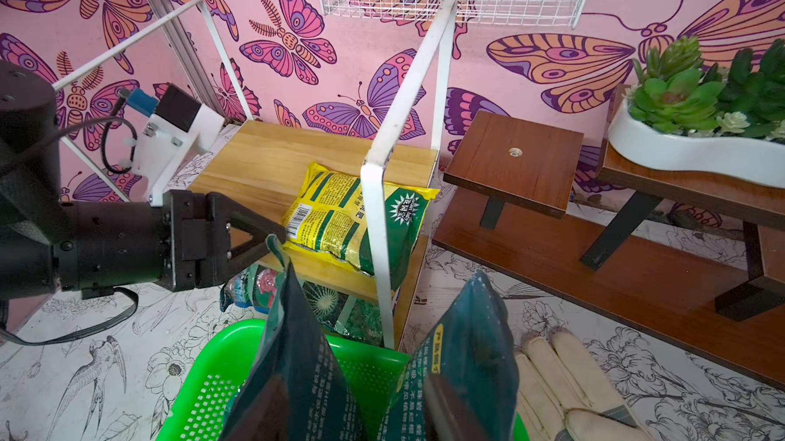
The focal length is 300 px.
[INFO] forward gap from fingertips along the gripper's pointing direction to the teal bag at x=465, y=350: 44 millimeters
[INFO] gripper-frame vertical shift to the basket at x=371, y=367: 212 millimeters down
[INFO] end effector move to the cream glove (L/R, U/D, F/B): 259 millimeters right, 259 millimeters down, 171 millimeters forward
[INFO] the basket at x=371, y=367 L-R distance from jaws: 15 millimeters right
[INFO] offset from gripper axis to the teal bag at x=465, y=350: 53 millimeters right, 32 millimeters down
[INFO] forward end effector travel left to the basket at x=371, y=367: 183 millimeters
